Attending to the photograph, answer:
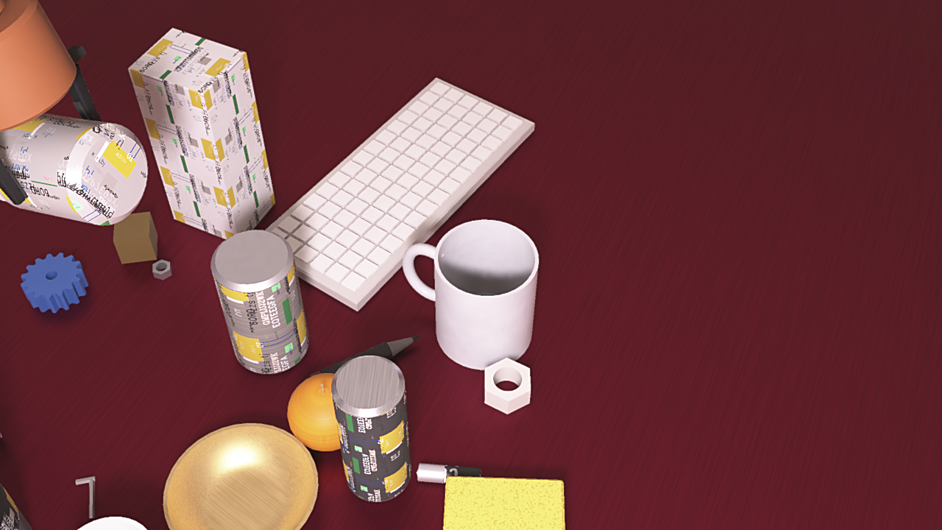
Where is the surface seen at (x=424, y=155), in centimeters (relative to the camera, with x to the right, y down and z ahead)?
(-4.8, -11.2, 105.5)

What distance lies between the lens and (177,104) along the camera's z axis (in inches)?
34.55

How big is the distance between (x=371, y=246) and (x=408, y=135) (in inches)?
6.21

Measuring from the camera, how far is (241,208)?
0.973 metres

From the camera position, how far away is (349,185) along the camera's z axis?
40.40 inches

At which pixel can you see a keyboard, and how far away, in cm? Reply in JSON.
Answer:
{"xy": [397, 190], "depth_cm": 102.3}

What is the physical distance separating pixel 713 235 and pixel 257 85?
0.525 m

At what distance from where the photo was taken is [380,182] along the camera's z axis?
1.029 m

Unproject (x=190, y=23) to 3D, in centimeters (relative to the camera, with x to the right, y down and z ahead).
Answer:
(-33.4, -28.6, 122.1)

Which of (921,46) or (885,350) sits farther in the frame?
(921,46)

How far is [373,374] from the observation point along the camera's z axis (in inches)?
29.12

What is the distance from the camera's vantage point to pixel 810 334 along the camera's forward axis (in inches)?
36.76

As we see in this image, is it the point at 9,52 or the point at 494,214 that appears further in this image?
the point at 494,214

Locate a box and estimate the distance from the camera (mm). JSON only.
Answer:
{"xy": [204, 132], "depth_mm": 890}

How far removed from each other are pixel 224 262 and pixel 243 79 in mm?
178

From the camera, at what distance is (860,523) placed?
81.4 cm

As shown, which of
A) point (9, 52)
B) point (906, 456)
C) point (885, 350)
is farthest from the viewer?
point (885, 350)

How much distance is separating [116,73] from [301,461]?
0.570 m

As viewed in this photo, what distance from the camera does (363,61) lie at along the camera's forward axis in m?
1.179
